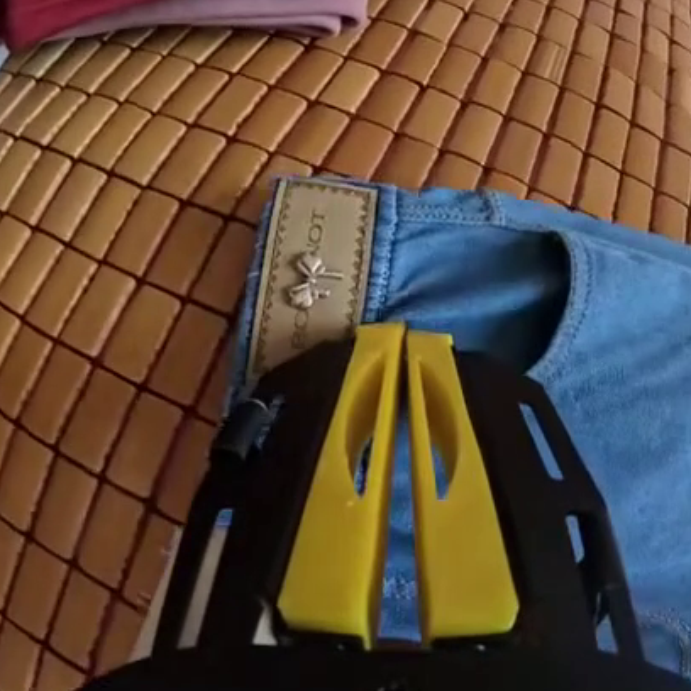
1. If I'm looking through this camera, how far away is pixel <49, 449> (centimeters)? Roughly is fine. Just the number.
20
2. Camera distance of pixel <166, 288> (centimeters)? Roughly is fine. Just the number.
22
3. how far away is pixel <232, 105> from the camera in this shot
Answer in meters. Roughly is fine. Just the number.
0.25
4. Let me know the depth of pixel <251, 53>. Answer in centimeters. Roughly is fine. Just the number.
27
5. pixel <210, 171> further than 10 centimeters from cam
yes
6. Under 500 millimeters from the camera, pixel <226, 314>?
yes
